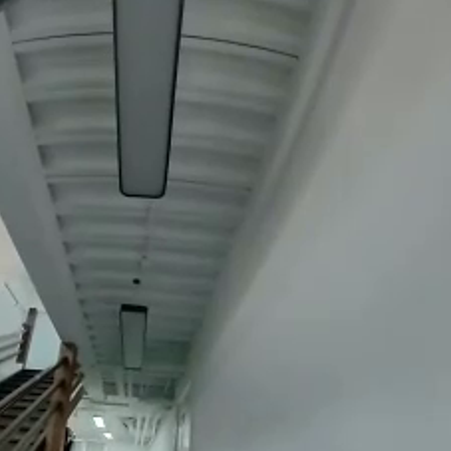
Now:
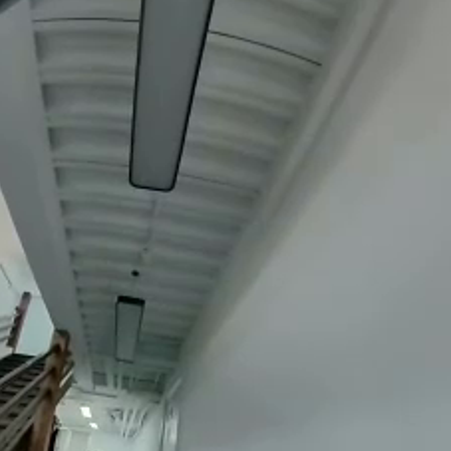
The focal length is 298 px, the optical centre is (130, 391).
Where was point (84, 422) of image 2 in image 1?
[98, 432]
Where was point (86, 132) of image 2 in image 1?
[75, 146]
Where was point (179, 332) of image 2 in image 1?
[185, 337]
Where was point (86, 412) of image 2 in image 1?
[99, 422]
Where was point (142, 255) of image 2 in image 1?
[140, 263]
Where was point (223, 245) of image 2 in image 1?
[220, 247]
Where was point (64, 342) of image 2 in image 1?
[72, 355]
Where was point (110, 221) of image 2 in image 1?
[106, 232]
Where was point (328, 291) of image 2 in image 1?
[324, 282]
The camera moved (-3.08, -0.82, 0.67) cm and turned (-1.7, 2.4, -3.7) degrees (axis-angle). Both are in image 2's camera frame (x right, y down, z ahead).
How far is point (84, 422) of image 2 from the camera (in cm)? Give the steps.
Match in image 1: (98, 432)
Lens distortion: small
With the camera's turn undone = (98, 432) rotated by (1.7, -2.4, 3.7) degrees = (83, 421)
Disparity in x = 83 - 84 = -1 px, too small to triangulate
Depth: about 395.2 cm
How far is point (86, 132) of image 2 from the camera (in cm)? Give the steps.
Match in image 1: (75, 146)
Lens distortion: too large to triangulate
Depth: about 119.9 cm
